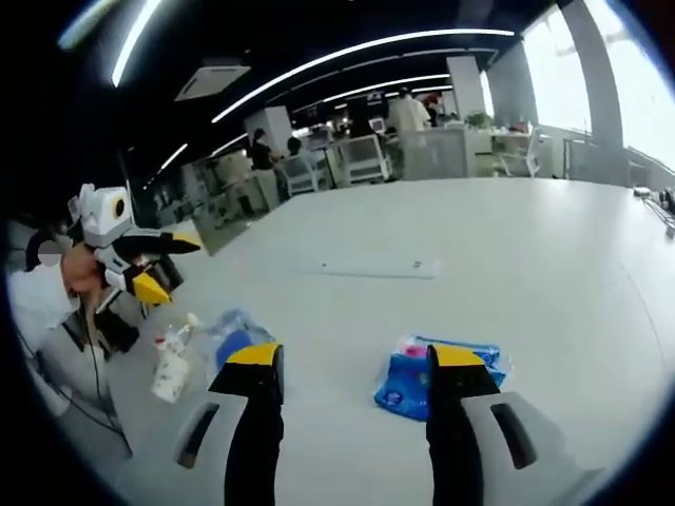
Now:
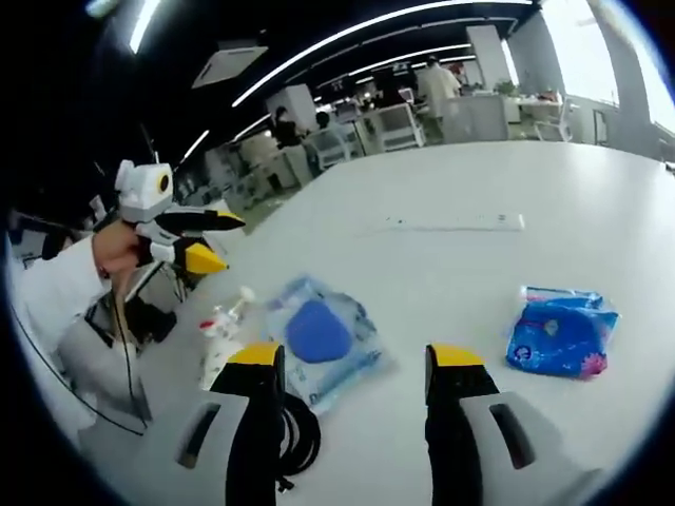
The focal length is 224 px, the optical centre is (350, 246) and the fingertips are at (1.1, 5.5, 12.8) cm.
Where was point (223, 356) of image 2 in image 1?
[171, 368]
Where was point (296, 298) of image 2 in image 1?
[228, 327]
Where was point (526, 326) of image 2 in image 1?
[399, 373]
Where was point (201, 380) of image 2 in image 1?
[152, 383]
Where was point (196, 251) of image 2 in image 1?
[142, 281]
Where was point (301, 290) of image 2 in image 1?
[232, 321]
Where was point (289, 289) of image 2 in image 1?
[224, 319]
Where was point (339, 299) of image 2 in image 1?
[258, 332]
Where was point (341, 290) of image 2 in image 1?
[261, 324]
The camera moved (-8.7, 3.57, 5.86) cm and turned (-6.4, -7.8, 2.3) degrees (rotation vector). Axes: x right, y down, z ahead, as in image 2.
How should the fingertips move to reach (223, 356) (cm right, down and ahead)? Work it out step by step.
Same point in image 1: (171, 368)
Lens distortion: too large to triangulate
Depth: about 22.2 cm
Right of the camera: about -16.0 cm
Down from the camera: about 14.0 cm
Offset = (right, down, depth) - fingertips = (-16.0, 14.0, 22.2) - (1.1, 5.5, 12.8) = (-17.1, 8.5, 9.4) cm
Between the fingers? no
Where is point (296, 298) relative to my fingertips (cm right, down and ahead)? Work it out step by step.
Same point in image 1: (228, 327)
Lens distortion: too large to triangulate
Depth: about 33.4 cm
Right of the camera: about -8.3 cm
Down from the camera: about 8.2 cm
Offset = (right, down, depth) - fingertips = (-8.3, 8.2, 33.4) - (1.1, 5.5, 12.8) = (-9.4, 2.7, 20.6) cm
Between the fingers? no
